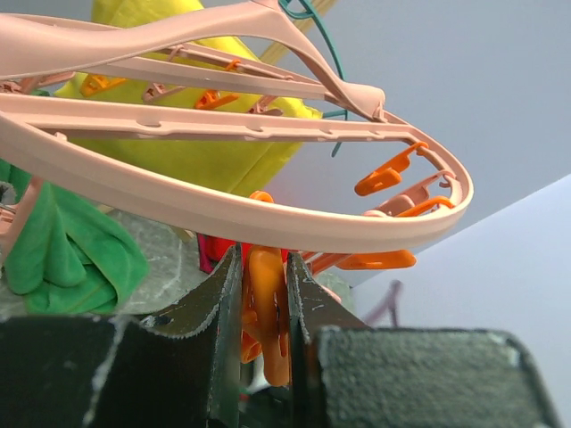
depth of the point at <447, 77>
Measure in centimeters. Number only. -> 68.8
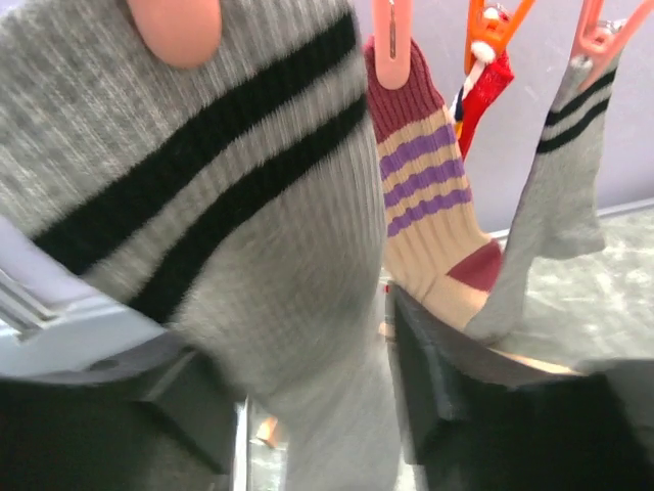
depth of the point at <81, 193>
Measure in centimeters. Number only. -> 6.5
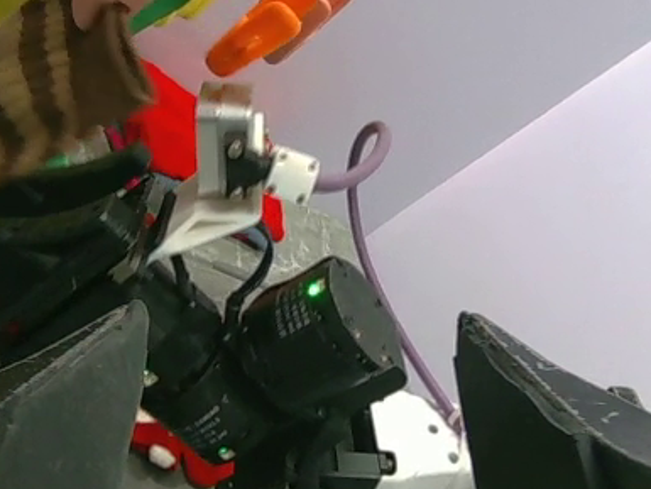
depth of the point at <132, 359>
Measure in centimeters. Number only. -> 13.9
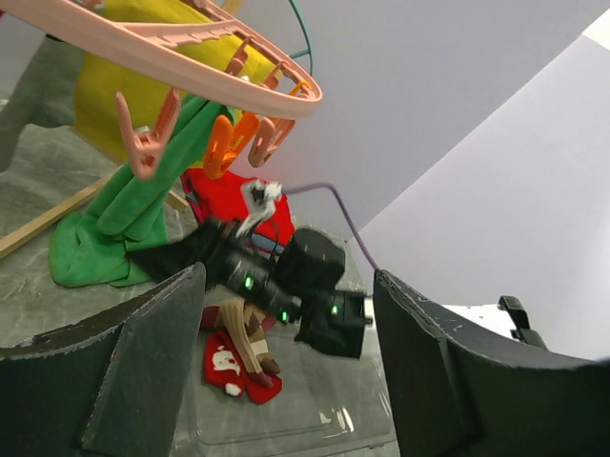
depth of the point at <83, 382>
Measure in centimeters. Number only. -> 6.9
